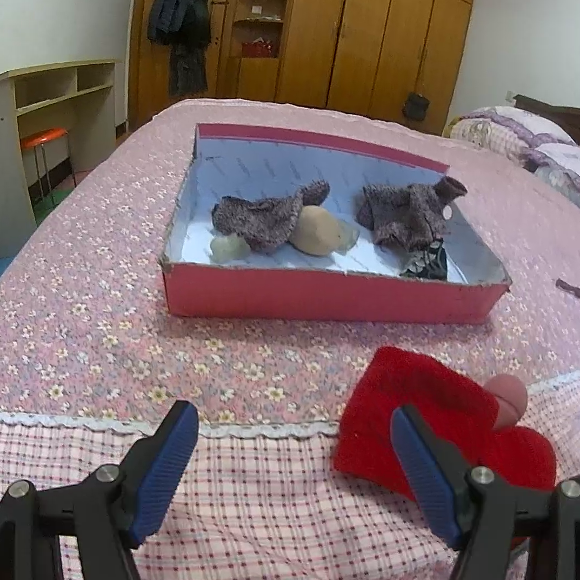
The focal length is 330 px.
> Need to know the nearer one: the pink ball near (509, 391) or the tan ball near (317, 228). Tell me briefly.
Should be the pink ball.
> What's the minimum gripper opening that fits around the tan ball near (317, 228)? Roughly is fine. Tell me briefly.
Roughly 4 cm.
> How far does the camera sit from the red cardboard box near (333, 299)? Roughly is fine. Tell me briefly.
It's about 23 cm away.
